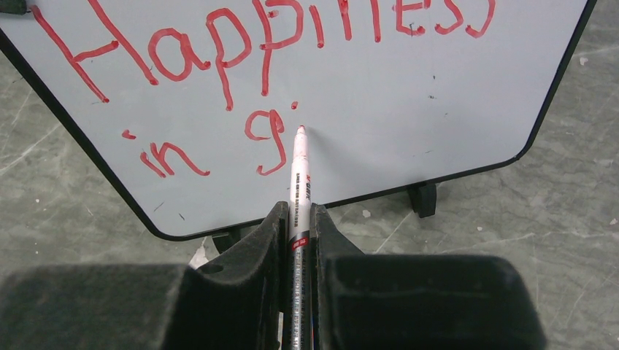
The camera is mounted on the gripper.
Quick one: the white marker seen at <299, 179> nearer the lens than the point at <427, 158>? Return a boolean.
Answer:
True
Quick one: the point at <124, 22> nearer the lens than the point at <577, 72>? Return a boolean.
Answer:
True
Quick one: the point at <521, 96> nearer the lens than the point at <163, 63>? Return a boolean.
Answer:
False
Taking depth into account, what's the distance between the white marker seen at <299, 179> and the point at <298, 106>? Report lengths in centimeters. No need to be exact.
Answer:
Around 5cm.
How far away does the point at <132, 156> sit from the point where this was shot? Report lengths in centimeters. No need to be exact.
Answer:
Around 19cm.
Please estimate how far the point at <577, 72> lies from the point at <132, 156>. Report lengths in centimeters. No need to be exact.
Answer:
Around 39cm.
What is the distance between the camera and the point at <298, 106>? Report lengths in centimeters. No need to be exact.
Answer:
Around 19cm.
